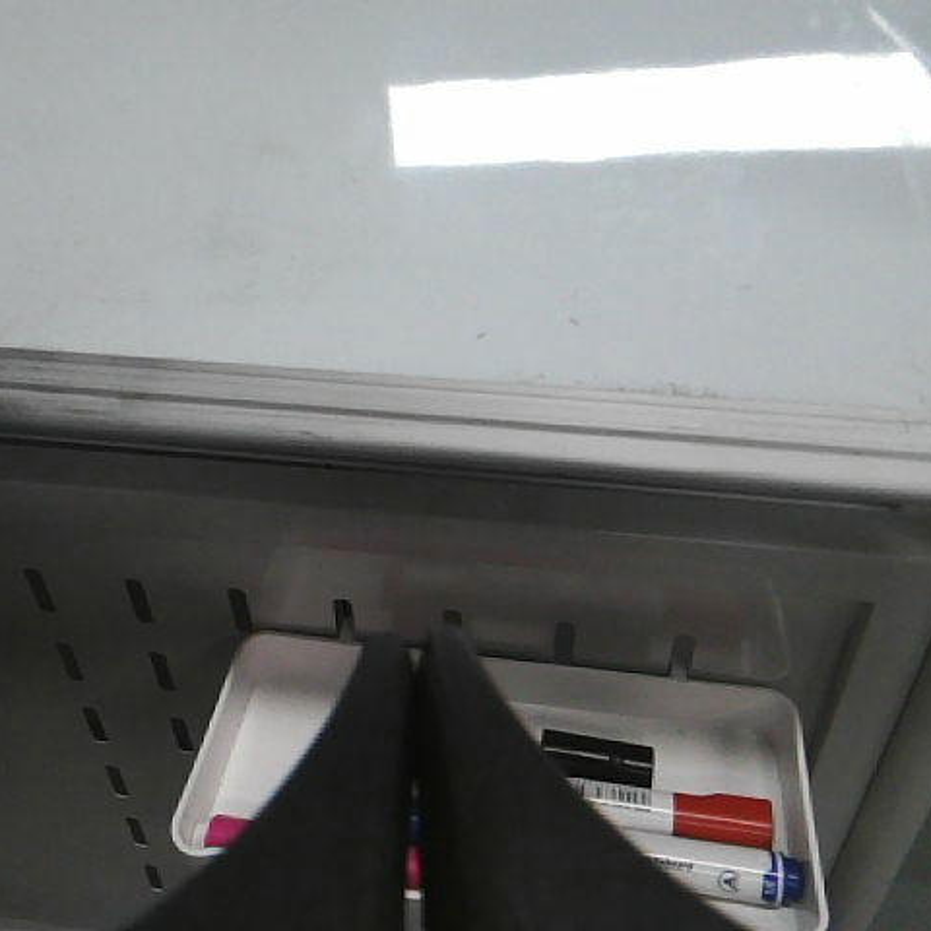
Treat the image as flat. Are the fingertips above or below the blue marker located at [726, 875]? Above.
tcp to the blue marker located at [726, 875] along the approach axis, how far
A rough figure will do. About 13 cm.
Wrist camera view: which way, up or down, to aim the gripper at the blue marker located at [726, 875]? Down.
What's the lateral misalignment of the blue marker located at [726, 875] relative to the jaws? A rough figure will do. Right 9 cm.
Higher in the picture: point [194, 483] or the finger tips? Point [194, 483].
